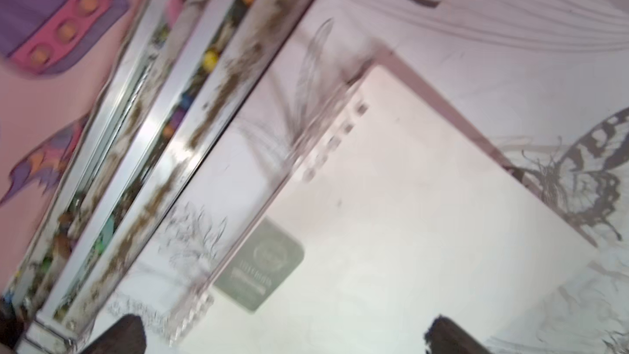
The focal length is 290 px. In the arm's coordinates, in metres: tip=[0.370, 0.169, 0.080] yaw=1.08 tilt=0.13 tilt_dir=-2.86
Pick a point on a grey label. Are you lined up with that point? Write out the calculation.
Grey label: pixel (271, 253)
Going straight down, the gripper lands at: (299, 223)
Gap right in the picture ~ -0.016 m
Gap up in the picture ~ -0.020 m
Picture right, in the arm's axes = (cos(yaw), sin(yaw)) = (cos(1.08), sin(1.08)) = (0.471, 0.882)
Picture up, in the arm's axes = (-sin(yaw), cos(yaw)) = (-0.882, 0.471)
Move = gap right * picture right + gap up * picture up = -0.016 * (0.471, 0.882) + (-0.020) * (-0.882, 0.471) = (0.010, -0.024) m
Goal = tip + move = (0.370, 0.169) + (0.010, -0.024) = (0.380, 0.145) m
Distance to move = sqrt(0.010**2 + (-0.024)**2) = 0.026 m
Lined up (within 0.02 m)? 0.026 >= 0.02, so no
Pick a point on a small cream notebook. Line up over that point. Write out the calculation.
Small cream notebook: pixel (421, 235)
Going straight down, the gripper lands at: (299, 223)
Gap right in the picture ~ 0.064 m
Gap up in the picture ~ -0.005 m
Picture right, in the arm's axes = (cos(yaw), sin(yaw)) = (cos(1.08), sin(1.08)) = (0.471, 0.882)
Picture up, in the arm's axes = (-sin(yaw), cos(yaw)) = (-0.882, 0.471)
Move = gap right * picture right + gap up * picture up = 0.064 * (0.471, 0.882) + (-0.005) * (-0.882, 0.471) = (0.035, 0.054) m
Goal = tip + move = (0.370, 0.169) + (0.035, 0.054) = (0.405, 0.223) m
Distance to move = sqrt(0.035**2 + 0.054**2) = 0.064 m
Already lined up (within 0.02 m)? 0.064 >= 0.02, so no
